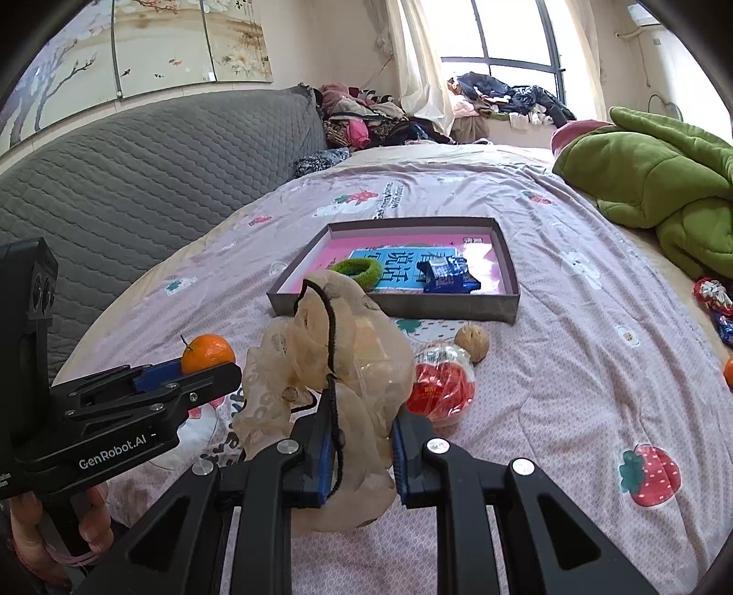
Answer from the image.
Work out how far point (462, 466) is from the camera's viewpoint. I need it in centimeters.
6.6 cm.
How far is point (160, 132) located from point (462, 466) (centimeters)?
109.4 cm.
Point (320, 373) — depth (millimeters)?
106 mm.
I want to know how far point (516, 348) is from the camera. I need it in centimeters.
23.8 cm.
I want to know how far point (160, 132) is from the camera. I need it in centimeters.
58.5 cm.
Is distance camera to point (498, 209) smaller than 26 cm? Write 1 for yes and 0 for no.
0
